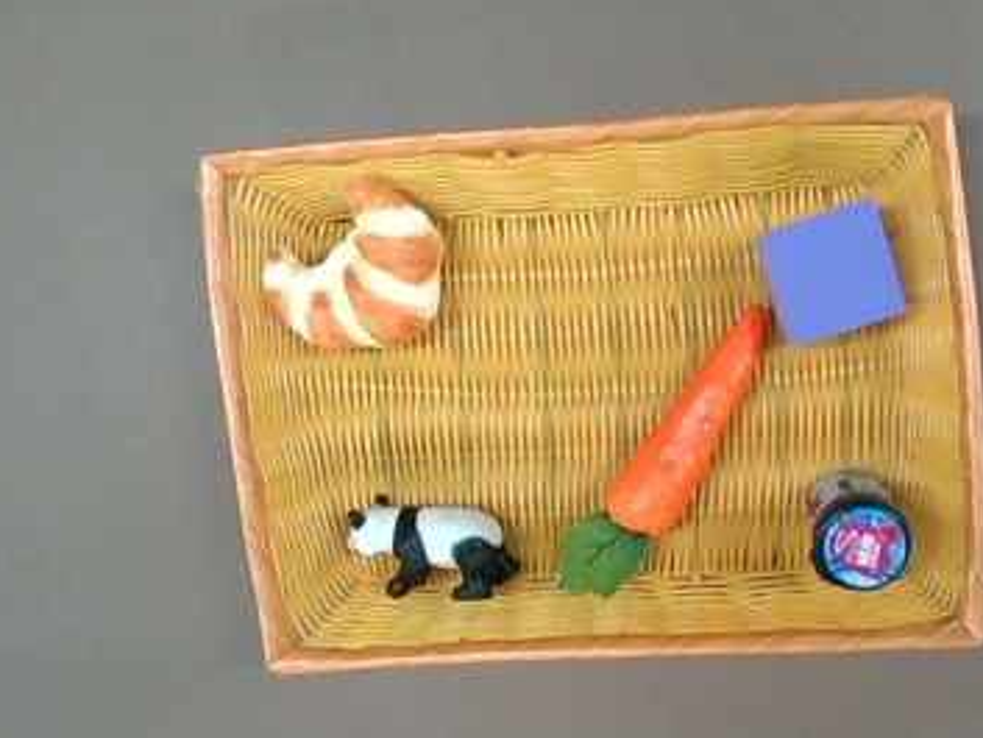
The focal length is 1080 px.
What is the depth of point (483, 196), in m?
0.603
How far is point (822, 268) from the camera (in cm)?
54.8
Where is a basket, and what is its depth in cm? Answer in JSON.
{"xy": [597, 235], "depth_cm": 61.9}
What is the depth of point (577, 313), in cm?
62.6
